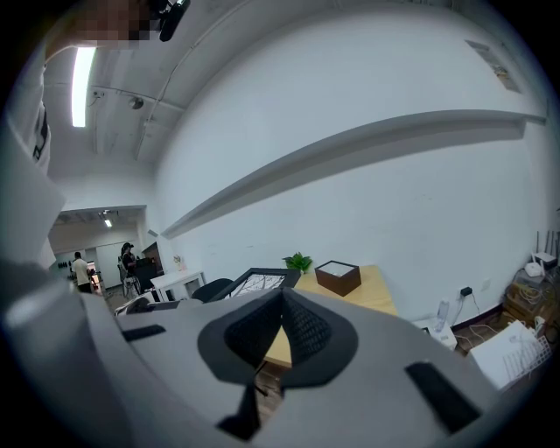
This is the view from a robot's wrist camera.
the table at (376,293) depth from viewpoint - 462 mm
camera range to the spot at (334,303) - 79 mm
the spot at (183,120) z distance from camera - 1546 mm
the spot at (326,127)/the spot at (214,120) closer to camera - The spot at (326,127)
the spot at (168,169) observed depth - 1810 mm
